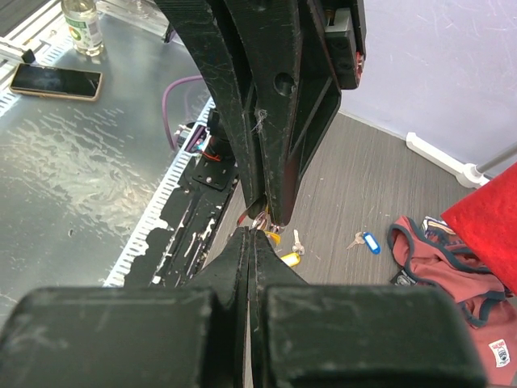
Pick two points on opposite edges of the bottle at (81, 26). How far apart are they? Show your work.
True span ≈ 6.2 cm
Edges: (69, 30), (98, 22)
Span in pixels = √((98 − 69)² + (30 − 22)²) = 30 px
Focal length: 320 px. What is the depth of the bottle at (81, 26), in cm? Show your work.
Depth = focal length × true span / span in pixels = 320 × 6.2 / 30 = 66.1 cm
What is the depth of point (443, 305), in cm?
3.3
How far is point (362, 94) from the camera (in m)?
0.83
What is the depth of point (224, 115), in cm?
14.3
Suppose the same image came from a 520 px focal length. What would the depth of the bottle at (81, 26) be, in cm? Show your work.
Depth = focal length × true span / span in pixels = 520 × 6.2 / 30 = 107.5 cm
